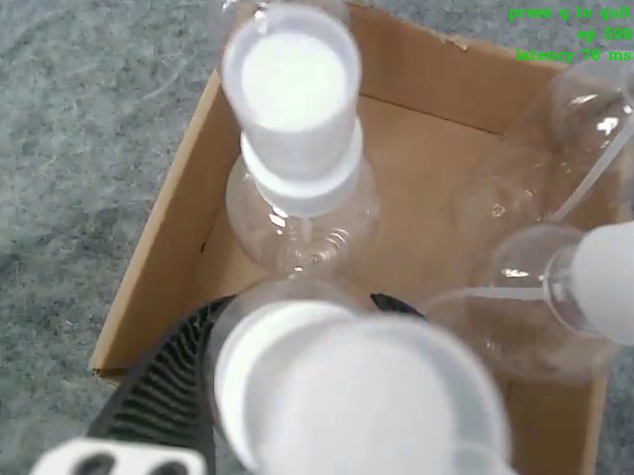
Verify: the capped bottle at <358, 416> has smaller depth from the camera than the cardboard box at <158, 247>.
yep
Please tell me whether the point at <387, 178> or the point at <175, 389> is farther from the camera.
point at <387, 178>
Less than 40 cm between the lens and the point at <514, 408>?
yep
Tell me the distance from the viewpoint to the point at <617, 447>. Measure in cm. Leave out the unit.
17.7
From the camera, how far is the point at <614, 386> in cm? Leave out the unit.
18.4
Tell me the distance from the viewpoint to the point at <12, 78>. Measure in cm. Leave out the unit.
22.0
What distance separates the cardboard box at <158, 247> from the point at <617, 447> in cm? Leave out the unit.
19.5
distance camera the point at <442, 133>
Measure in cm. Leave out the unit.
22.4
